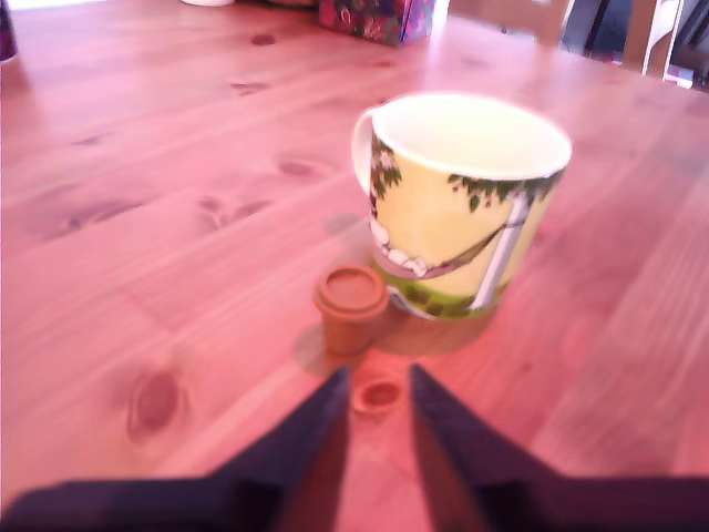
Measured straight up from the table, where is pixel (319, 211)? approximately 0 mm
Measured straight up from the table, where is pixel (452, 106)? approximately 75 mm
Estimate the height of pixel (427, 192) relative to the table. approximately 68 mm
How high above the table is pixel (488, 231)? approximately 55 mm
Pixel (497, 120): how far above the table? approximately 72 mm
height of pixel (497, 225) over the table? approximately 57 mm
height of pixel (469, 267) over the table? approximately 36 mm
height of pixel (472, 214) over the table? approximately 62 mm
